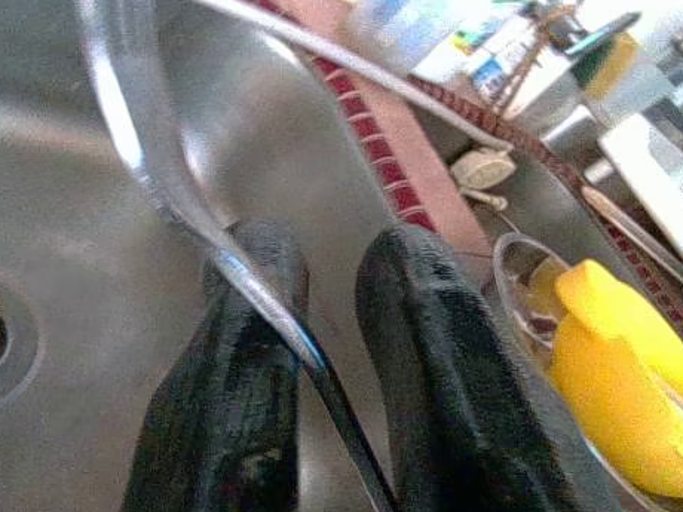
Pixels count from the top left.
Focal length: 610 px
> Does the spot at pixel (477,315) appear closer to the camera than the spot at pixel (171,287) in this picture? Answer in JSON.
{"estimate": true}
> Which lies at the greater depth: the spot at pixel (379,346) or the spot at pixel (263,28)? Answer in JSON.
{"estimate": "spot at pixel (263,28)"}
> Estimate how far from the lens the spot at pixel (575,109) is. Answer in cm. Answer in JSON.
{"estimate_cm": 70.2}
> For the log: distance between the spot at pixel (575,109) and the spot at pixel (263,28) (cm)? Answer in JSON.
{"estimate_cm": 46.3}
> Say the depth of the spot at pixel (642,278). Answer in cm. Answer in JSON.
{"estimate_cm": 70.6}
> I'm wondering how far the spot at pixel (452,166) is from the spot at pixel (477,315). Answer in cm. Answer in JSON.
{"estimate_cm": 57.9}
